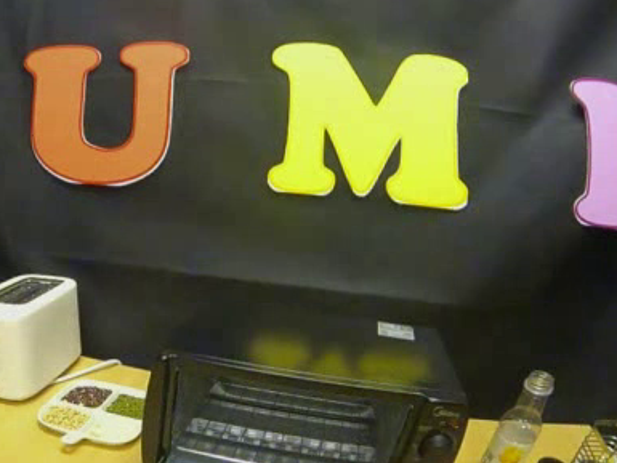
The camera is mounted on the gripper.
Is the point at (287, 217) located more distant from the camera compared to the oven near (305, 431)?
a) No
b) Yes

b

Which would the camera see as farther away: the point at (239, 431) or the point at (108, 24)?
a) the point at (239, 431)
b) the point at (108, 24)

b

From the camera's point of view, is the point at (436, 215) more than 200 centimetres away?
a) No
b) Yes

a

